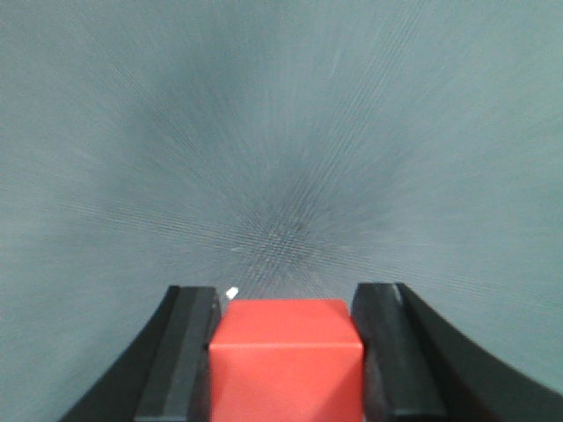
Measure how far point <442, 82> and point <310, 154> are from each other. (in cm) 6.7
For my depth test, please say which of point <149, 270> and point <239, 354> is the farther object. point <149, 270>
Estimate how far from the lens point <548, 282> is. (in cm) 18.4
